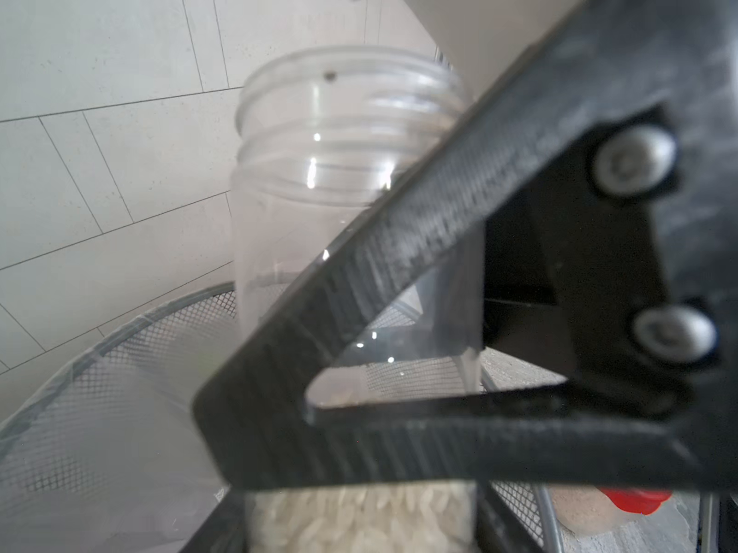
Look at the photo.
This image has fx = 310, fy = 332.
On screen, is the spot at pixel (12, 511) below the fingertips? yes
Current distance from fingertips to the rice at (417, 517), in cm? 3.7
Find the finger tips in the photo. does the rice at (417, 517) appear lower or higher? lower
